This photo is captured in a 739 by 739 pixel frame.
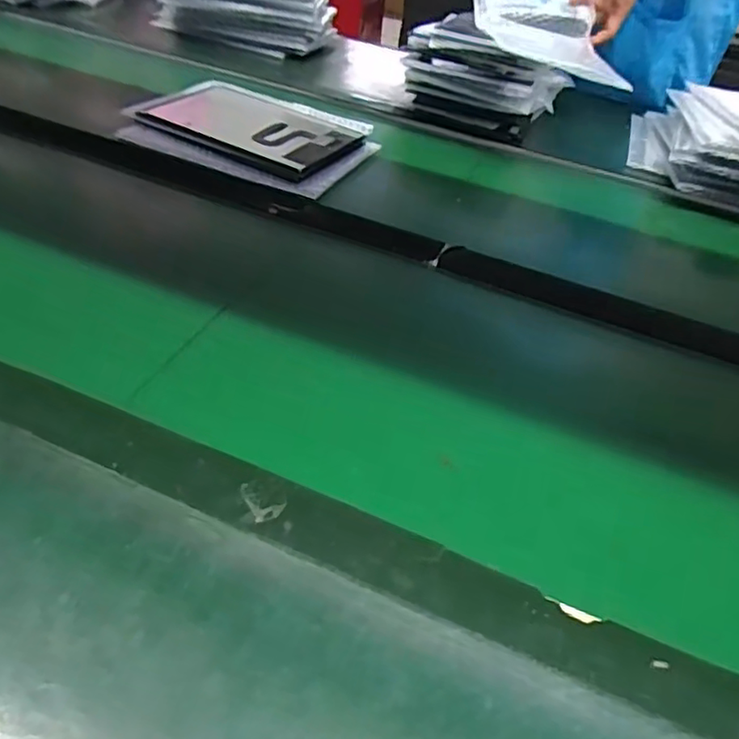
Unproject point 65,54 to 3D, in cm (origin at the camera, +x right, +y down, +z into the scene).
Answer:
(-53.1, -54.9, 104.6)

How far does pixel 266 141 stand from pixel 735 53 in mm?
2429

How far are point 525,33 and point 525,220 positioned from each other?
0.824 ft

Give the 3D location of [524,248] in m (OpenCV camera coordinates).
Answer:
(0.243, -0.189, 0.941)

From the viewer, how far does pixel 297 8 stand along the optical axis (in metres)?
0.943

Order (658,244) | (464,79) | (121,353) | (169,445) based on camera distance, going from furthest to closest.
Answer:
(658,244) > (464,79) > (121,353) > (169,445)

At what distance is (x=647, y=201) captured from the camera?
0.816 m

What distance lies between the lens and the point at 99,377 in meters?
0.586

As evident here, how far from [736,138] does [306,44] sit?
65.3cm

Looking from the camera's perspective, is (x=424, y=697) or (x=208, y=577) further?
(x=208, y=577)

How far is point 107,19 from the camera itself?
107.9cm

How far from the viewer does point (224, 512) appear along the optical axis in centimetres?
36.0

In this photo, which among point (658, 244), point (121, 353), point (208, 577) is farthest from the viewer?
point (658, 244)

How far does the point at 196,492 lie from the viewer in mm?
367

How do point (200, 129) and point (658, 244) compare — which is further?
point (658, 244)

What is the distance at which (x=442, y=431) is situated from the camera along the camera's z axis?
1.637 feet

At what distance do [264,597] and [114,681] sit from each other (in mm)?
81

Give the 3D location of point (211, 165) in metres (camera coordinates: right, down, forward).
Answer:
(-0.176, -0.228, 0.669)

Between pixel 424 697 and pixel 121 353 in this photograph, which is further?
pixel 121 353

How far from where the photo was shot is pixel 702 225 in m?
0.809

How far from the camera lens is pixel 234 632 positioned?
31.2cm

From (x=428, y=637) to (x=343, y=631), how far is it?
0.046 m

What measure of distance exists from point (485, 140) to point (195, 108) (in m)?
0.390
